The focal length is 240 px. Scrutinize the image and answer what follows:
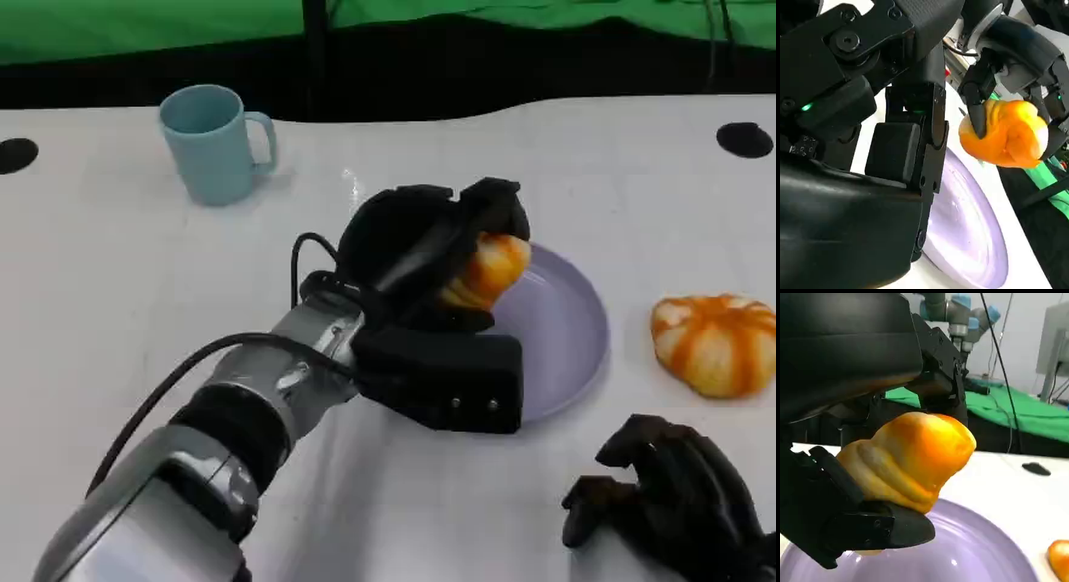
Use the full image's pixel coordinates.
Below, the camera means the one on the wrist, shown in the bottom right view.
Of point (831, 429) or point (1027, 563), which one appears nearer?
point (1027, 563)

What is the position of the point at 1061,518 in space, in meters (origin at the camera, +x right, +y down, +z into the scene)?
(0.192, 0.114, 0.326)

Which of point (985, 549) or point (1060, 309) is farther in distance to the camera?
point (1060, 309)

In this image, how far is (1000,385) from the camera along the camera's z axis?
118.6cm

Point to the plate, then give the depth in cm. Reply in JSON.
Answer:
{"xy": [971, 552], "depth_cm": 23.3}

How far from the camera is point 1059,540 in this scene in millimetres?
242

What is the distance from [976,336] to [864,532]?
3.611 feet

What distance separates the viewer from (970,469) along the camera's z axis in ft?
1.462

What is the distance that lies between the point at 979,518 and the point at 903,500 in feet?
0.567

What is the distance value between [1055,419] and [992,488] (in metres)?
0.311

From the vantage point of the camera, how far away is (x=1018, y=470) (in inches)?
18.67

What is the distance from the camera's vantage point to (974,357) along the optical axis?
68.11 inches

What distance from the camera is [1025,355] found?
5.637 ft

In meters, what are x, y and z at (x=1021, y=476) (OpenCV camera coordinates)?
(0.186, 0.074, 0.450)

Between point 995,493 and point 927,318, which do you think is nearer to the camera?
point 995,493

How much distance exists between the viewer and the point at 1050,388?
109.0 centimetres

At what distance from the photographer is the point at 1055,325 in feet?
3.765

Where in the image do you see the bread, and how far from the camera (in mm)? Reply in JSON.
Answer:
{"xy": [911, 458], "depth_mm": 107}

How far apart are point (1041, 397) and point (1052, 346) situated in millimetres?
293
